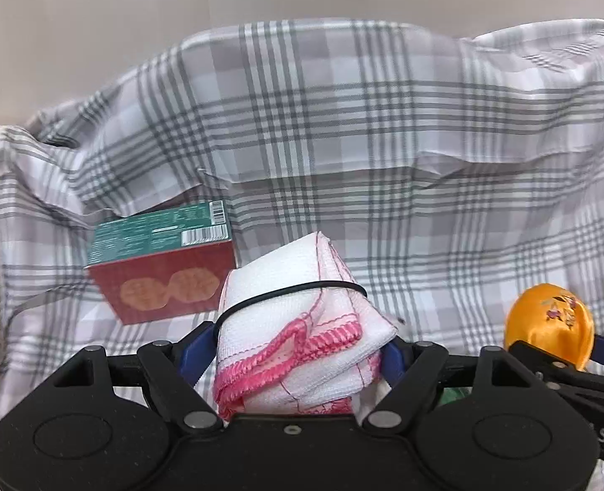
### what is distance of the pouch @ [549, 323] to the camera
[1] 3 cm
[2] 14 cm
[3] 6 cm
[2] 14 cm

### I want the one farther from the camera, point [517, 314] or the grey-and-white checked sheet @ [375, 149].
[1] point [517, 314]
[2] the grey-and-white checked sheet @ [375, 149]
[2] the grey-and-white checked sheet @ [375, 149]

### Is point [205, 193] farther from the camera than point [359, 304], or is it the other way around?
[1] point [359, 304]
[2] point [205, 193]
[2] point [205, 193]

### In the actual world, the pouch @ [549, 323] is how far from the grey-and-white checked sheet @ [375, 149]?
[1] 20 cm
[2] 10 cm
[1] 20 cm

### What's the depth to point [115, 209]?
[1] 60 cm
[2] 13 cm
[3] 28 cm
[3] 28 cm

### Give me the range from the camera to point [168, 210].
[1] 28 cm
[2] 59 cm
[1] 28 cm

